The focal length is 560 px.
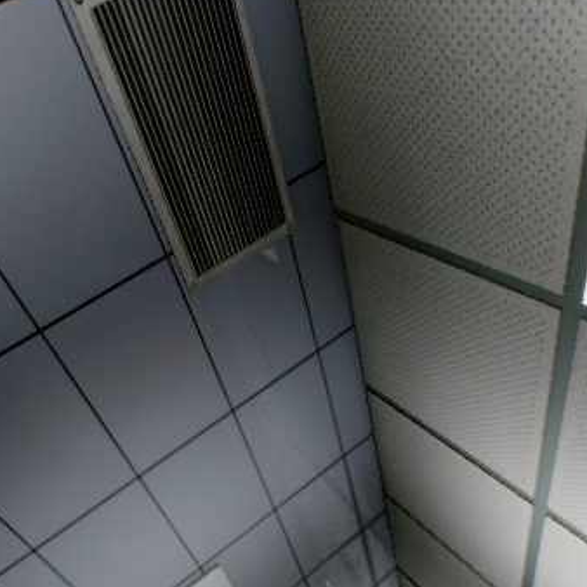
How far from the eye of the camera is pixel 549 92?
1.35m

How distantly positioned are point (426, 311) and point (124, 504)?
145 cm

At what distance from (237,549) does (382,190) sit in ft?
6.47

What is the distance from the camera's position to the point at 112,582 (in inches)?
90.9

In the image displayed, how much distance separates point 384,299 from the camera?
7.56 feet

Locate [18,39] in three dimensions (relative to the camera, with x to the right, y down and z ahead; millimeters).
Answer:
(-694, -626, 1429)

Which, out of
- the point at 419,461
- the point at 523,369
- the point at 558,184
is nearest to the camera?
the point at 558,184

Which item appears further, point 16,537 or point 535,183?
point 16,537

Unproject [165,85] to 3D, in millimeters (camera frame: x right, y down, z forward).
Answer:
(-383, -596, 1698)

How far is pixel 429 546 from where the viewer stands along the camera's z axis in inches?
129

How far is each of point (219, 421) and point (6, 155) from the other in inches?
52.9

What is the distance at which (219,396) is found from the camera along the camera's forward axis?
7.55 feet

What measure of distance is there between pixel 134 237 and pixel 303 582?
8.52ft

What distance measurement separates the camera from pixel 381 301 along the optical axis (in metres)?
2.33

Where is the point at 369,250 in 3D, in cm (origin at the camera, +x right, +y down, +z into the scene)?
(28, -15, 222)

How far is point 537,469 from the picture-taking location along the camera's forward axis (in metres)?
2.07

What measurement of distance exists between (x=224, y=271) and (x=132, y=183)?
0.48 meters

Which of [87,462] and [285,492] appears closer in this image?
[87,462]

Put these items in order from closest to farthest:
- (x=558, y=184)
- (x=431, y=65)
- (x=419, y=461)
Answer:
(x=558, y=184)
(x=431, y=65)
(x=419, y=461)

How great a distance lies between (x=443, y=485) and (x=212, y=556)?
1220mm

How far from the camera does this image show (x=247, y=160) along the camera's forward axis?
196 cm

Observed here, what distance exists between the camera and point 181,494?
237 centimetres

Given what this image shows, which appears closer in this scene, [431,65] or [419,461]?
[431,65]
